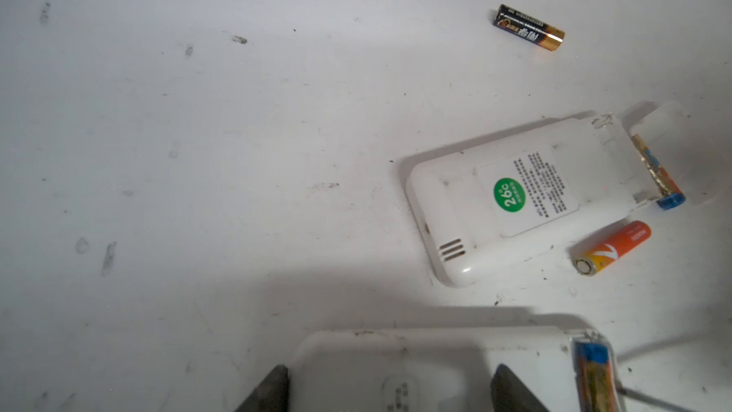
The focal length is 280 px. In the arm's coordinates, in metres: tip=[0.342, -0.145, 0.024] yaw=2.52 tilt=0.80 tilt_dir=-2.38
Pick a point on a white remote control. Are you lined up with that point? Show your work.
White remote control: pixel (360, 405)
Where the gripper would land, going straight down: (387, 379)
Offset right in the image ≈ -0.009 m
Offset up in the image ≈ -0.006 m
Image right, in the arm's axes = (cos(yaw), sin(yaw)) = (cos(2.52), sin(2.52)) = (-0.813, 0.582)
Image up, in the arm's axes = (-sin(yaw), cos(yaw)) = (-0.582, -0.813)
Move = offset right × image right + offset up × image up = -0.009 × (-0.813, 0.582) + (-0.006) × (-0.582, -0.813) = (0.011, 0.000) m
Goal = tip + move = (0.342, -0.145) + (0.011, 0.000) = (0.353, -0.145) m
Length of the move = √(0.011² + 0.000²) = 0.011 m
Lined up (within 0.02 m)? 0.011 < 0.02, so yes
